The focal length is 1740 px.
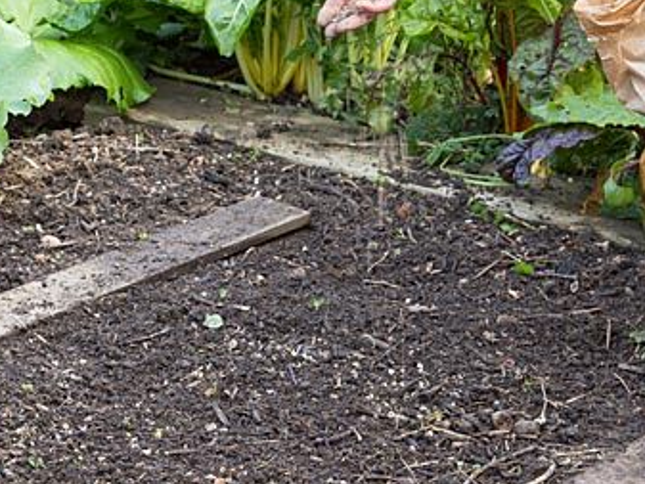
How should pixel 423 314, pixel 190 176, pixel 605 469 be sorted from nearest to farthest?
1. pixel 605 469
2. pixel 423 314
3. pixel 190 176

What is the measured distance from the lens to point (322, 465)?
2.66m

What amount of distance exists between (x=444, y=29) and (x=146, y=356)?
1.25 m

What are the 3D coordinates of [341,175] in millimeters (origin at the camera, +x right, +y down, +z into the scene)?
(41, -145, 3812)

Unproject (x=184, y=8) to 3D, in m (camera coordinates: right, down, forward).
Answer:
(-0.33, -0.55, 4.12)

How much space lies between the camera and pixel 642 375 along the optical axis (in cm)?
301

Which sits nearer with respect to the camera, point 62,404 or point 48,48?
point 62,404

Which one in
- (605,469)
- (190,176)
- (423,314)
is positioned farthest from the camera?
(190,176)

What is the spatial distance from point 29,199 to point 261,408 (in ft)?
3.20

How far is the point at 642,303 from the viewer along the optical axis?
10.7 feet

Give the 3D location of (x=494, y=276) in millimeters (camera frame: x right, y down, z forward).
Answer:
(327, 66, 3366)

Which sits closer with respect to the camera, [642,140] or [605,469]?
[605,469]

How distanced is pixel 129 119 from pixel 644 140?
4.04 feet

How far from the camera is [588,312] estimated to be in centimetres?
322

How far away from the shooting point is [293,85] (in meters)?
4.36

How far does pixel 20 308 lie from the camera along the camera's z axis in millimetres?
3076

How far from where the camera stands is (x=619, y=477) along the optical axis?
264cm

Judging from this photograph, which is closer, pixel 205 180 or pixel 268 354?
pixel 268 354

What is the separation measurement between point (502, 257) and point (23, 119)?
1213mm

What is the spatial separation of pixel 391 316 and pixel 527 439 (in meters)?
0.47

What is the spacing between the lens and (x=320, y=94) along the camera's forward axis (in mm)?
4253

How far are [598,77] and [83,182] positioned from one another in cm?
108

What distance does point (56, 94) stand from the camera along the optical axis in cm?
402
